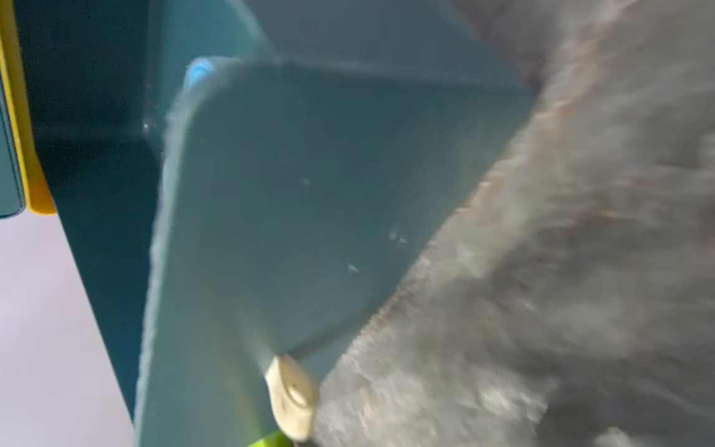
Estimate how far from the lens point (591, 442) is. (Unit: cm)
Around 8.4 cm
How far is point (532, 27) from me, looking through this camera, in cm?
Around 8.5 cm
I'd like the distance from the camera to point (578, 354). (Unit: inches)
Around 3.3 in
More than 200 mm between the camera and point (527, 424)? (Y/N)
N
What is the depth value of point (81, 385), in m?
Around 0.578 m
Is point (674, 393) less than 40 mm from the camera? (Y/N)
N
